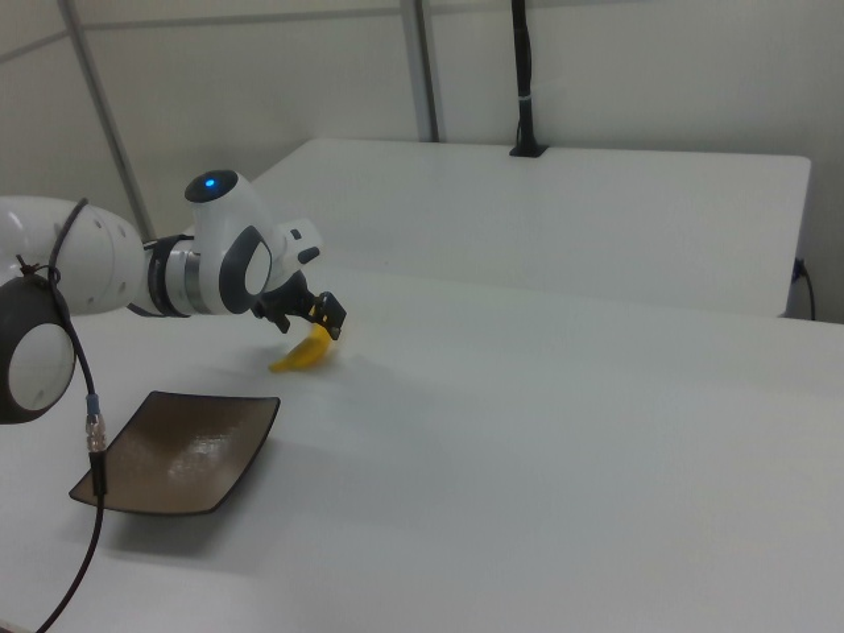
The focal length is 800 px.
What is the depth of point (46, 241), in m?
0.680
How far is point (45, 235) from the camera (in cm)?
68.1
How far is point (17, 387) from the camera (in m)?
0.594
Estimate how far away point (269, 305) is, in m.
1.152
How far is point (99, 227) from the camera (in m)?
0.742
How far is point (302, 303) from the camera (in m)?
1.178
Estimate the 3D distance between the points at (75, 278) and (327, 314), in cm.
49.9
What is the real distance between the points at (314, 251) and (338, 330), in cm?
16.7
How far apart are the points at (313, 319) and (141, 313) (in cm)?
26.1
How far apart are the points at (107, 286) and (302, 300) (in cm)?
43.5
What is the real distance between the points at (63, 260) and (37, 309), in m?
0.090
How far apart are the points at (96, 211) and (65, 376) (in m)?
0.193
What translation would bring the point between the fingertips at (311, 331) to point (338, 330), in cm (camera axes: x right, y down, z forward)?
4.6, -0.3, -3.7
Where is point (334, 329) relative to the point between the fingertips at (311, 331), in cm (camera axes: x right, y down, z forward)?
4.1, -0.5, -4.7
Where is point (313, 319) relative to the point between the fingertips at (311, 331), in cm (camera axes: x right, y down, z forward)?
1.2, -1.9, -7.5
